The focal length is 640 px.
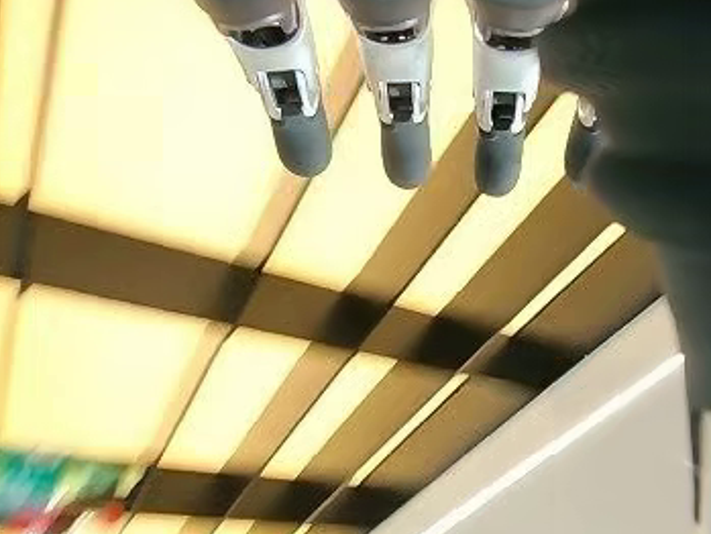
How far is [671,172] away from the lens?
0.060 m

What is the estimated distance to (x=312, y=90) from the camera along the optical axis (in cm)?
16.2

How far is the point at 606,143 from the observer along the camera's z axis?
67 millimetres

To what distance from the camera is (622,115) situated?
0.206ft

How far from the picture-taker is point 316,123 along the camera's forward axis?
173 mm

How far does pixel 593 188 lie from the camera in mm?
71

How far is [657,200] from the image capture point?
0.062m

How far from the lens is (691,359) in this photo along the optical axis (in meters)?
0.070
